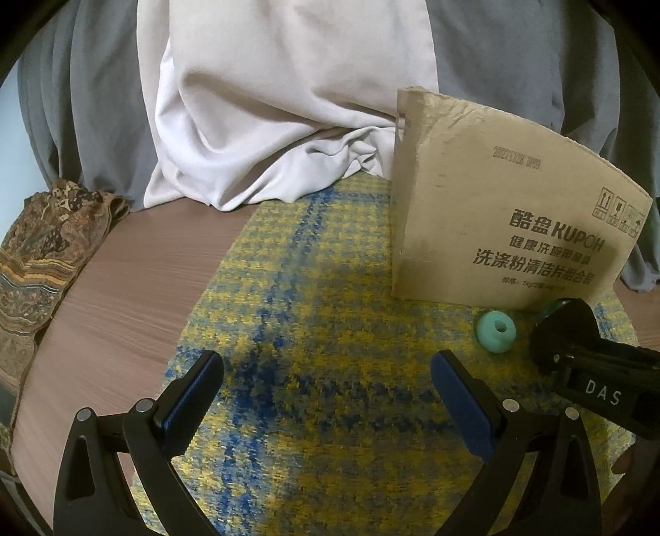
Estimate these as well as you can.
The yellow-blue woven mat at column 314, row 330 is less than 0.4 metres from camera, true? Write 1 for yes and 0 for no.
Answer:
1
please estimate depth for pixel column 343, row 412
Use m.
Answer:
0.14 metres
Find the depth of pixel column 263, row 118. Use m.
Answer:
0.29 metres
